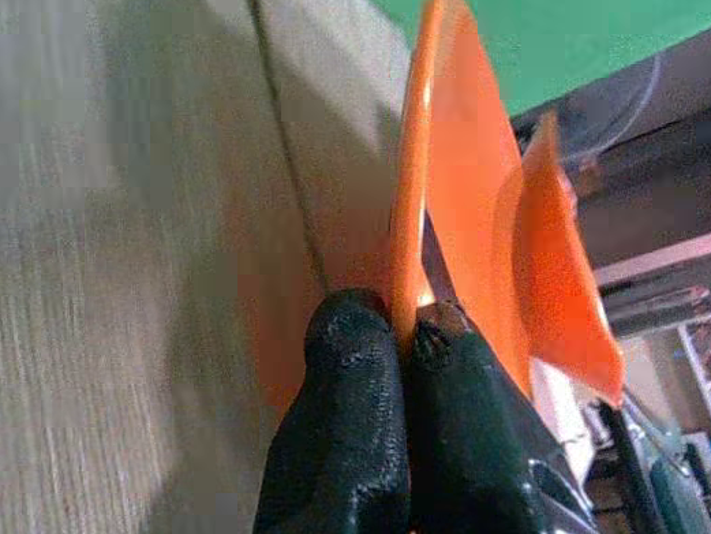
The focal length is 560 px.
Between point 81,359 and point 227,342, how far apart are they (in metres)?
0.03

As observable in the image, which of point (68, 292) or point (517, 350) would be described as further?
point (517, 350)

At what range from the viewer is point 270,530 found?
60 mm

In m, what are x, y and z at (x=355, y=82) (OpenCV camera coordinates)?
(0.000, -0.083, 0.253)

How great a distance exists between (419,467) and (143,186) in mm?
78

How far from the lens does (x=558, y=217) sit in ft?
0.78

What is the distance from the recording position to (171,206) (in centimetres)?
11.5

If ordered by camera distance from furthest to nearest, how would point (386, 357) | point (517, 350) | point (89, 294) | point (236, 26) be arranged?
point (517, 350)
point (236, 26)
point (89, 294)
point (386, 357)

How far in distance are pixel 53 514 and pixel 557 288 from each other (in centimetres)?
21.6

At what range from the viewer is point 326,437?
61 mm

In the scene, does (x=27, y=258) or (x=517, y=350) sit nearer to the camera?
(x=27, y=258)

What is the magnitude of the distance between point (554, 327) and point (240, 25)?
0.18 meters

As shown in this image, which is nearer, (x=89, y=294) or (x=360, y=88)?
(x=89, y=294)

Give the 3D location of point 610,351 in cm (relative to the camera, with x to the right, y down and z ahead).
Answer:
(11.5, 3.8, 25.1)

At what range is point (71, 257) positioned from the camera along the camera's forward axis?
0.300ft

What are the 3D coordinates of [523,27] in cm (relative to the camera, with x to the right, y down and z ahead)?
(12.1, -17.2, 40.2)

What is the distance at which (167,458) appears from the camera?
0.09m

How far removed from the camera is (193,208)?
0.392 feet

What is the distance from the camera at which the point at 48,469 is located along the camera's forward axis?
7.8 cm

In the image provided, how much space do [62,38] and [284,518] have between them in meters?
0.10

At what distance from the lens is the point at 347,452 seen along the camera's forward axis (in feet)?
0.20

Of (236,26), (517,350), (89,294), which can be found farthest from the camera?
(517,350)
